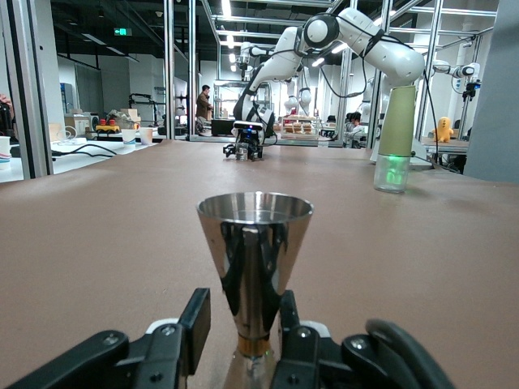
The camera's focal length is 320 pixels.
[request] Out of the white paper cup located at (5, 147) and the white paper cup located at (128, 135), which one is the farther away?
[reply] white paper cup located at (128, 135)
